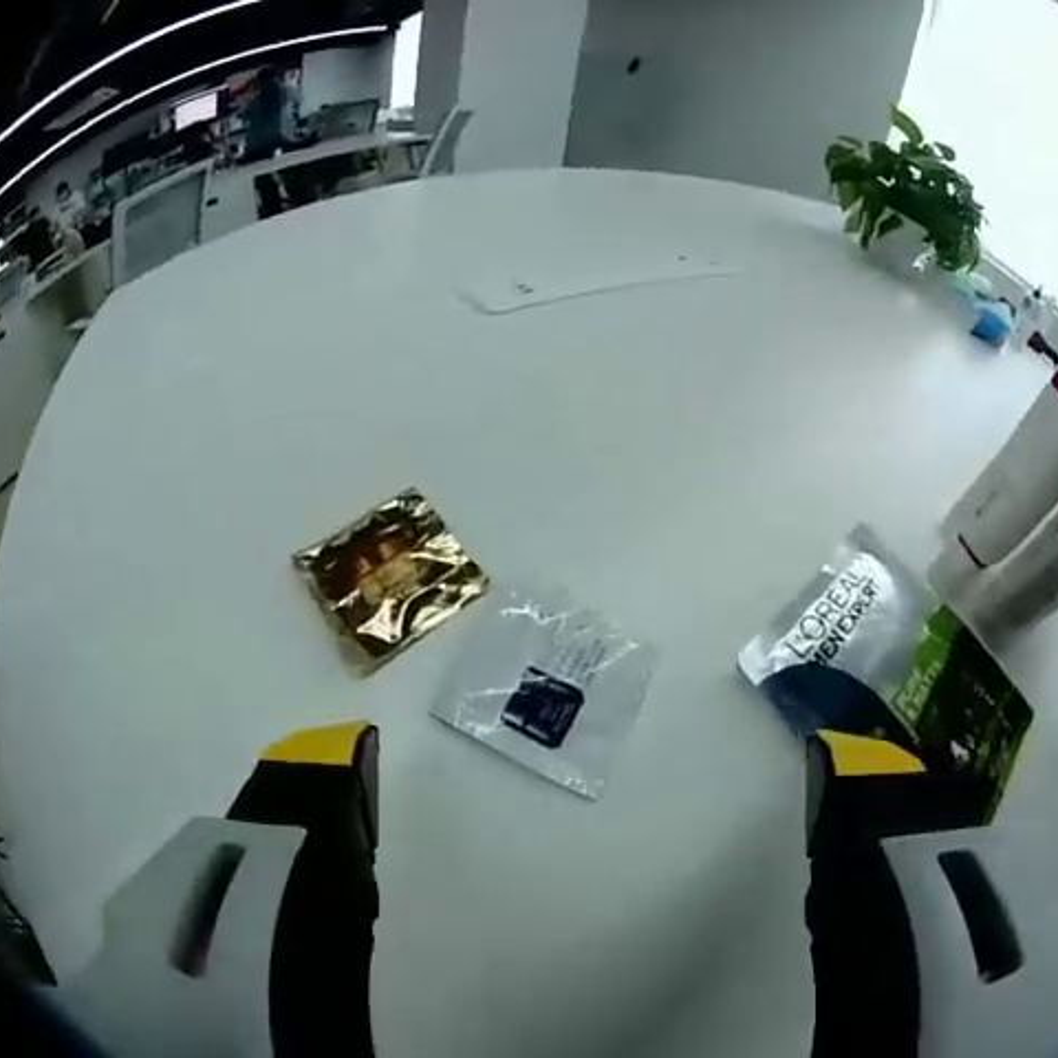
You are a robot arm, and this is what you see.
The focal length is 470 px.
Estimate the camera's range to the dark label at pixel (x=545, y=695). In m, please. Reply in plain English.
The z-distance from the camera to the dark label at pixel (x=545, y=695) is 0.151 meters.
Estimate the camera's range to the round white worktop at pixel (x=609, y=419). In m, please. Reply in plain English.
The z-distance from the camera to the round white worktop at pixel (x=609, y=419) is 0.241 meters.
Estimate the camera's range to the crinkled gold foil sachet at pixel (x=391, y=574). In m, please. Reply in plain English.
The z-distance from the camera to the crinkled gold foil sachet at pixel (x=391, y=574) is 0.169 meters.
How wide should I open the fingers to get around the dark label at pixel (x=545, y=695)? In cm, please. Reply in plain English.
The physical width of the dark label at pixel (x=545, y=695) comes out to 2.2 centimeters.
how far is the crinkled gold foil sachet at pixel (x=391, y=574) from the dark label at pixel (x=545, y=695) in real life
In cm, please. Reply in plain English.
In the real scene, the dark label at pixel (x=545, y=695) and the crinkled gold foil sachet at pixel (x=391, y=574) are separated by 7.6 centimeters, point to point.
